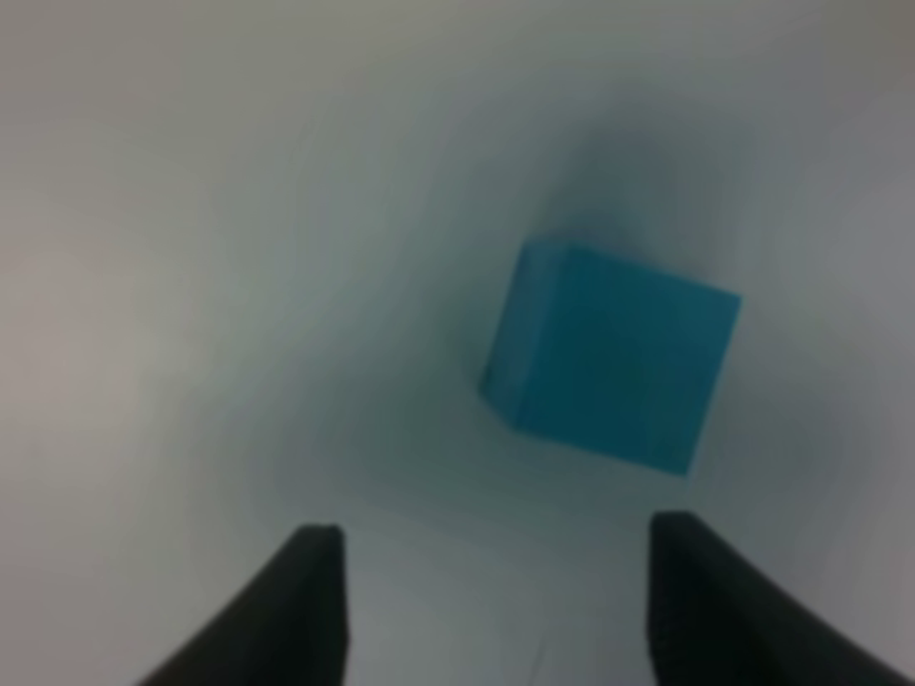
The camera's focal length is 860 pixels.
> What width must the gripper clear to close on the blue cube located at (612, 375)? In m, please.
0.053 metres wide.
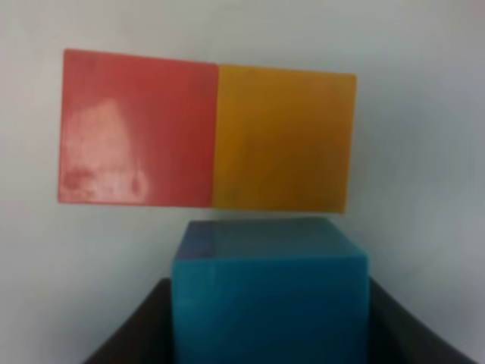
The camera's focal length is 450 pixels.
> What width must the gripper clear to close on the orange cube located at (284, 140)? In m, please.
0.039 metres wide.
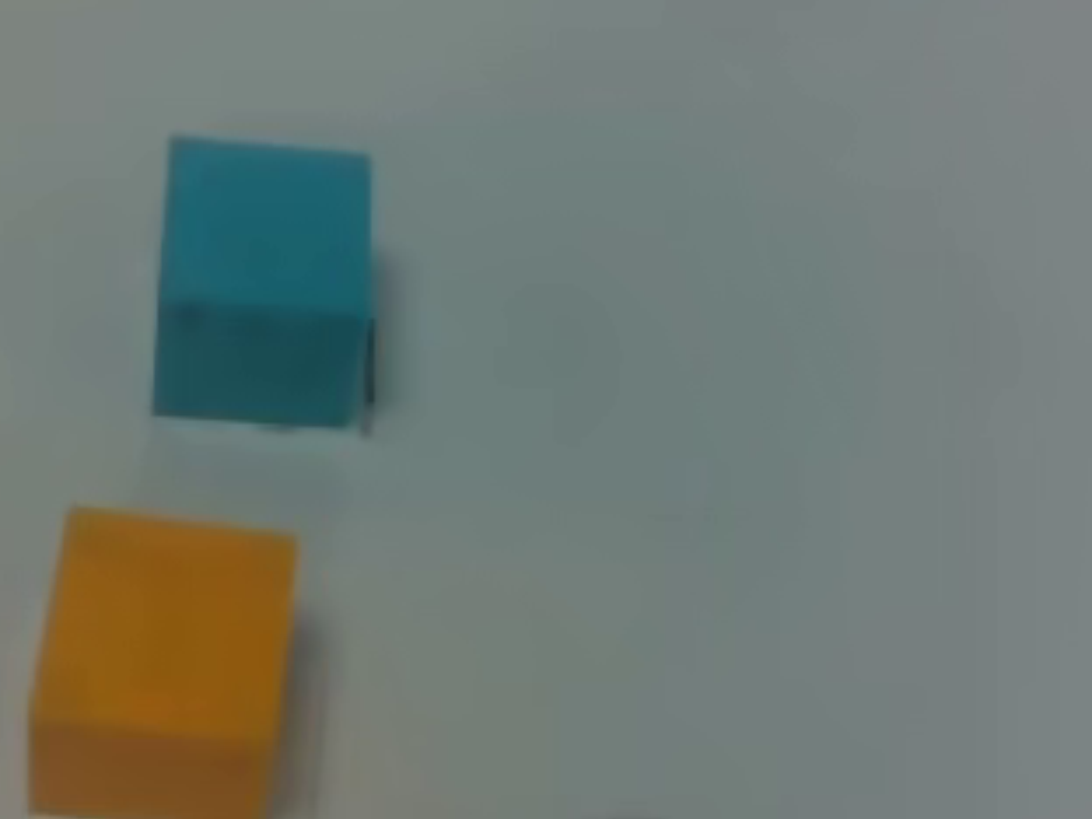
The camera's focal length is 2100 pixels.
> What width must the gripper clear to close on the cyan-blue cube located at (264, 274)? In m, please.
0.041 metres wide.
